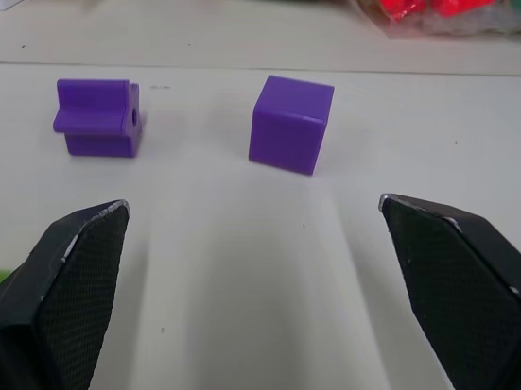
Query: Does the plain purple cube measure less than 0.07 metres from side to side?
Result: yes
